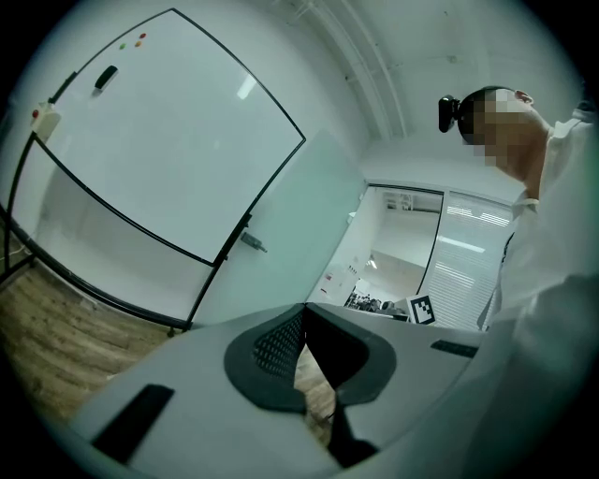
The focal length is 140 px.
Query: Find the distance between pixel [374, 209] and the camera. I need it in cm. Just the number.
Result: 251.6
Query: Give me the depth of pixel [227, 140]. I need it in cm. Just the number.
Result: 52.8
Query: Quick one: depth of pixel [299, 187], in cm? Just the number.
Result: 120.9
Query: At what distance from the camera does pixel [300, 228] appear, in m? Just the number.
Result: 1.297
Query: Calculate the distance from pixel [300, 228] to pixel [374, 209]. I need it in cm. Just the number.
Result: 194.1
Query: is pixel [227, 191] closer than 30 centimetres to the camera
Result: no
